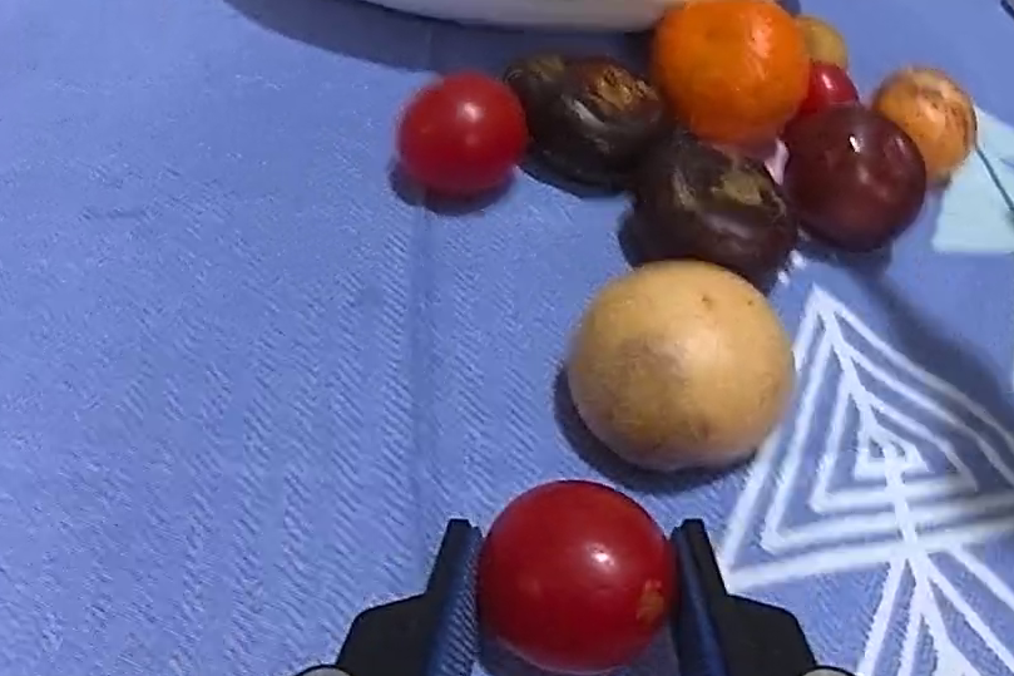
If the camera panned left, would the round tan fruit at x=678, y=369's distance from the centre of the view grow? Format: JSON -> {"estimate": "yes"}
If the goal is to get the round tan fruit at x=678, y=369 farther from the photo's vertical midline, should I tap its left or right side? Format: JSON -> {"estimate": "left"}
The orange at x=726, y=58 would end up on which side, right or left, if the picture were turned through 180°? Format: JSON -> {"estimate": "left"}
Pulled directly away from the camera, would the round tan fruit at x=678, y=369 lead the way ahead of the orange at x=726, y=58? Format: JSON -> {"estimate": "no"}
